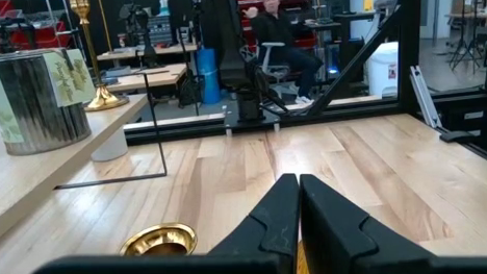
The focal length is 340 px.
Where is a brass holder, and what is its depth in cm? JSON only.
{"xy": [167, 239], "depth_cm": 40.0}
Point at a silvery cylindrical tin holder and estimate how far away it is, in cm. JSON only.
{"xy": [51, 126], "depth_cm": 31.4}
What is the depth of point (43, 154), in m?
0.308
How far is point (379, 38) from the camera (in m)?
0.723
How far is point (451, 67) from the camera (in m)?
3.417
